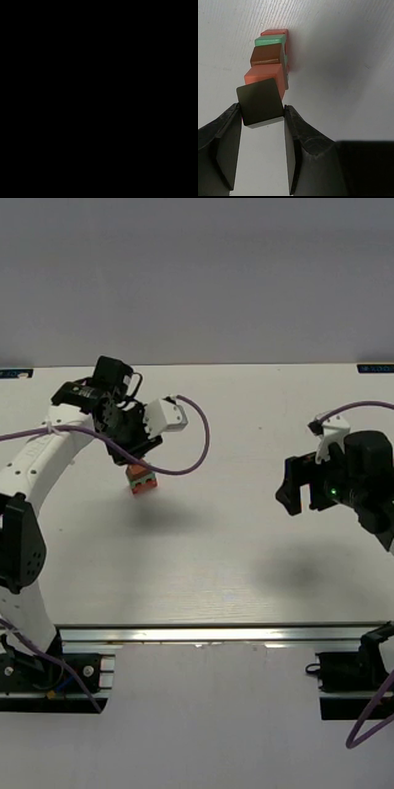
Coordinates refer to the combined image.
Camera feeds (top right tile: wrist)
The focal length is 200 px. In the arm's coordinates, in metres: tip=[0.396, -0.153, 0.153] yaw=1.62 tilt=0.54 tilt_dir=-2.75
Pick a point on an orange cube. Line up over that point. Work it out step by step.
Orange cube: pixel (263, 73)
Where the gripper would land: (263, 109)
Gap right in the picture ~ -0.008 m
Gap up in the picture ~ 0.017 m
Picture right, in the arm's axes = (cos(yaw), sin(yaw)) = (cos(1.62), sin(1.62)) = (-0.049, 0.999)
Picture up, in the arm's axes = (-sin(yaw), cos(yaw)) = (-0.999, -0.049)
Move = gap right * picture right + gap up * picture up = -0.008 * (-0.049, 0.999) + 0.017 * (-0.999, -0.049) = (-0.017, -0.009) m
New position = tip + move = (0.396, -0.153) + (-0.017, -0.009) = (0.379, -0.162) m
Length of the move = sqrt((-0.017)**2 + (-0.009)**2) = 0.019 m
Lined up already (within 0.02 m)? 0.019 < 0.02, so yes
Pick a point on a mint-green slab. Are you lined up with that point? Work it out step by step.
Mint-green slab: pixel (270, 40)
Where the gripper would land: (263, 109)
Gap right in the picture ~ -0.012 m (as if seen from straight overhead; perspective puts the point's pixel right of the landing spot)
Gap up in the picture ~ 0.039 m
Picture right, in the arm's axes = (cos(yaw), sin(yaw)) = (cos(1.62), sin(1.62)) = (-0.049, 0.999)
Picture up, in the arm's axes = (-sin(yaw), cos(yaw)) = (-0.999, -0.049)
Move = gap right * picture right + gap up * picture up = -0.012 * (-0.049, 0.999) + 0.039 * (-0.999, -0.049) = (-0.038, -0.014) m
New position = tip + move = (0.396, -0.153) + (-0.038, -0.014) = (0.358, -0.167) m
Length of the move = sqrt((-0.038)**2 + (-0.014)**2) = 0.040 m
Lined up (within 0.02 m)? 0.040 >= 0.02, so no
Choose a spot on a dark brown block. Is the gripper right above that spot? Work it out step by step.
Dark brown block: pixel (260, 101)
Where the gripper would land: (263, 109)
Gap right in the picture ~ -0.001 m
Gap up in the picture ~ 0.009 m
Picture right, in the arm's axes = (cos(yaw), sin(yaw)) = (cos(1.62), sin(1.62)) = (-0.049, 0.999)
Picture up, in the arm's axes = (-sin(yaw), cos(yaw)) = (-0.999, -0.049)
Move = gap right * picture right + gap up * picture up = -0.001 * (-0.049, 0.999) + 0.009 * (-0.999, -0.049) = (-0.009, -0.001) m
New position = tip + move = (0.396, -0.153) + (-0.009, -0.001) = (0.387, -0.154) m
Length of the move = sqrt((-0.009)**2 + (-0.001)**2) = 0.009 m
Lined up (within 0.02 m)? 0.009 < 0.02, so yes
